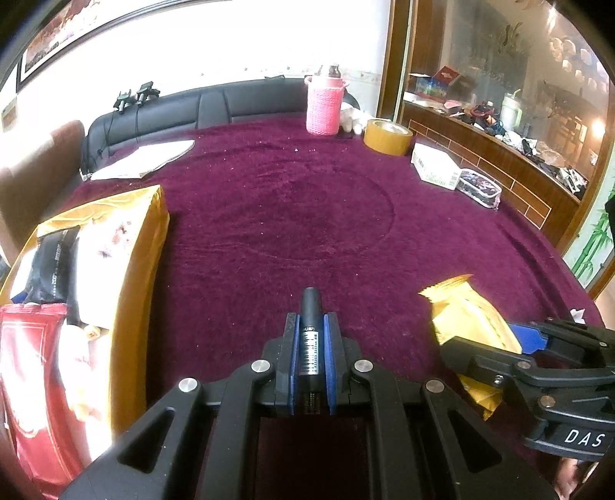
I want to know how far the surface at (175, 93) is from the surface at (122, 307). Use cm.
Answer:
160.0 cm
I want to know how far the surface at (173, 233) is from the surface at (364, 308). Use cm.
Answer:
20.3 cm
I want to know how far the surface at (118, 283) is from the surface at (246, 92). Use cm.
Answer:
144.2 cm
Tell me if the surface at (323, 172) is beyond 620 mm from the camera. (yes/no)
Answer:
no
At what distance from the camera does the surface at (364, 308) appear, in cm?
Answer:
17.6 cm
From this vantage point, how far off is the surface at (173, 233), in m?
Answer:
0.222 m
